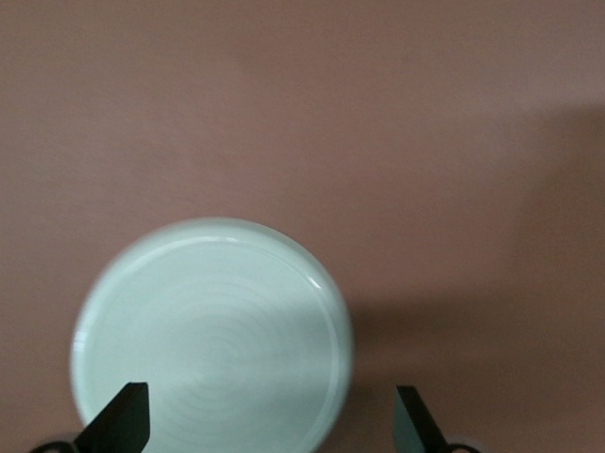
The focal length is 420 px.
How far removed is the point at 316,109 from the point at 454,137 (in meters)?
0.100

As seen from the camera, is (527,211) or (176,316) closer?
(176,316)

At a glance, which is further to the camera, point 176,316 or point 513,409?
point 513,409

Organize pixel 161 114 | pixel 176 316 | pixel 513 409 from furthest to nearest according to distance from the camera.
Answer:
pixel 513 409
pixel 161 114
pixel 176 316

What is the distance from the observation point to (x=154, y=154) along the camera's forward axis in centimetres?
26.9

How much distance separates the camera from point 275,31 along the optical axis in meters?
0.282

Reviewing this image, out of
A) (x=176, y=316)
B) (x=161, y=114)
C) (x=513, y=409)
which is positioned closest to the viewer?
(x=176, y=316)

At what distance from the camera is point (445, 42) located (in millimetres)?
296

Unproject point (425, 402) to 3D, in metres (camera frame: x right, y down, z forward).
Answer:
(0.085, 0.122, 0.284)

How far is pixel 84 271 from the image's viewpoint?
0.261m

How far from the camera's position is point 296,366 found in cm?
26.1

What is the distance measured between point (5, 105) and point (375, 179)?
0.242 meters

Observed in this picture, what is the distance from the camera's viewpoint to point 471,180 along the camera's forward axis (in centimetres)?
29.5

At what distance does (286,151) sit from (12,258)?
0.612 ft

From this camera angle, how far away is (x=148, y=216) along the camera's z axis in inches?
10.51

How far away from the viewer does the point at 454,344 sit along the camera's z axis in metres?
0.289

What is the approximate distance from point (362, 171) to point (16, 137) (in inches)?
8.80

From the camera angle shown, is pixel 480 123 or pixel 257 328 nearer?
pixel 257 328

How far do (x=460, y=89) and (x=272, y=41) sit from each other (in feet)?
0.447

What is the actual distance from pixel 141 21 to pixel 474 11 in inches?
9.09

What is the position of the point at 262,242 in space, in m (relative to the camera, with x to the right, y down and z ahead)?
(-0.025, 0.010, 0.265)

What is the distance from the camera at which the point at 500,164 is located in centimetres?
29.7

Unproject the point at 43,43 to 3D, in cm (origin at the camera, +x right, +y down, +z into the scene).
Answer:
(-16.5, -11.6, 26.3)
